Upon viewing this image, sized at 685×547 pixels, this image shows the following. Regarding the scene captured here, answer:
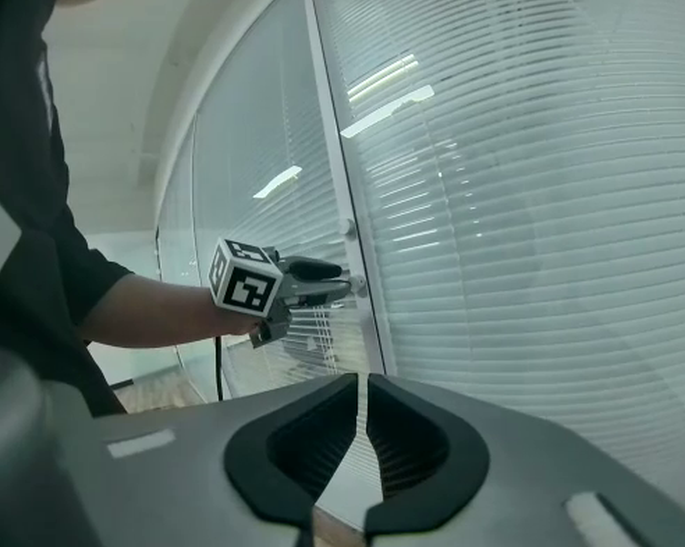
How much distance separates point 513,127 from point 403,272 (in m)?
0.29

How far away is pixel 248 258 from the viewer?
24.5 cm

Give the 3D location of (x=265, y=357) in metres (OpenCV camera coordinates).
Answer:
(-0.253, 0.266, 0.640)

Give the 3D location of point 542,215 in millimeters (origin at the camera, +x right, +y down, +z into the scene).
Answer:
(271, -84, 209)

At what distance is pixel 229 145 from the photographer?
2.270 feet

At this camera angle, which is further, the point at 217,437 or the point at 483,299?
the point at 483,299

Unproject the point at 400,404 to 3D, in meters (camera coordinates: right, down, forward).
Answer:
(0.022, 0.052, 0.073)

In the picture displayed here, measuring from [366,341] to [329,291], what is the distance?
0.488ft

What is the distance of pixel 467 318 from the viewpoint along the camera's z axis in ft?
0.96

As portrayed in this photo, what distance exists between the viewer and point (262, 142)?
556 mm

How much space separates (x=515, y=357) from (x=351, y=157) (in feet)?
1.49

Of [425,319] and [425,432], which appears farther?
[425,319]

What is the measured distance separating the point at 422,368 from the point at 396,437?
31.2 centimetres

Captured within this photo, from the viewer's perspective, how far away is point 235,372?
80.8cm

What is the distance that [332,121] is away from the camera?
38.4 cm

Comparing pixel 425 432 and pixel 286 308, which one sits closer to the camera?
pixel 425 432

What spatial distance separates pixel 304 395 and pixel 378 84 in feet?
1.61

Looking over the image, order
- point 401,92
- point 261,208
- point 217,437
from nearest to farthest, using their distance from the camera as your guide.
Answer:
point 217,437
point 401,92
point 261,208

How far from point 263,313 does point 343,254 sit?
205 millimetres

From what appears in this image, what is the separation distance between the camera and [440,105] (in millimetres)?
271

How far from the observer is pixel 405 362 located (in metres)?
0.36

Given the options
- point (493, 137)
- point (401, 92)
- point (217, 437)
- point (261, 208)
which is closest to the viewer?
point (217, 437)

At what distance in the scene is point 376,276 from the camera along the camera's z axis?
0.38m
